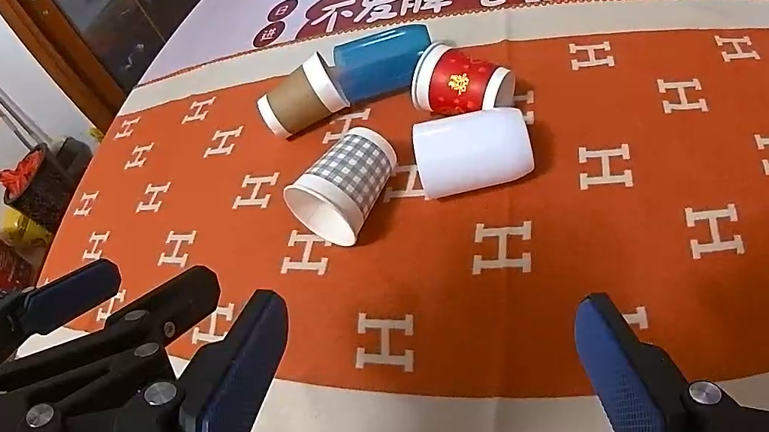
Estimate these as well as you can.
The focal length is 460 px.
Rotate this picture by 180°. Which side is the white cup at (471, 151) on relative to the grey-checked paper cup at (333, 198), right or left?
Answer: left
From the camera's view, which side of the white cup at (471, 151) faces away from the grey-checked paper cup at (333, 198), right or left, so a sideways reach there won't hit the grey-checked paper cup at (333, 198)?
Answer: right
Rotating the image by a full turn, which half holds the orange patterned cloth at (738, 174), right or left?
Answer: right
